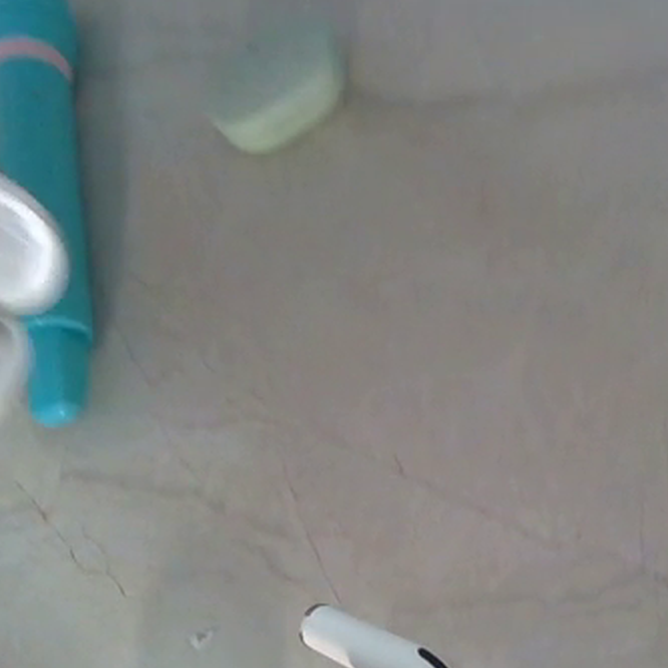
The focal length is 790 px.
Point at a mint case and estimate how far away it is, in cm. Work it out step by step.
Position in the image: (277, 83)
Opposite edges: (223, 136), (333, 39)
Apparent span = √((333 − 223)² + (136 − 39)²) = 147 px
Real span ≈ 5.8 cm
Depth = focal length × real span ÷ apparent span = 790 × 5.8 ÷ 147 = 31.2 cm
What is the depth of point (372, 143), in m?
0.320
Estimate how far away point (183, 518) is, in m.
0.295
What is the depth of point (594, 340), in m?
0.269
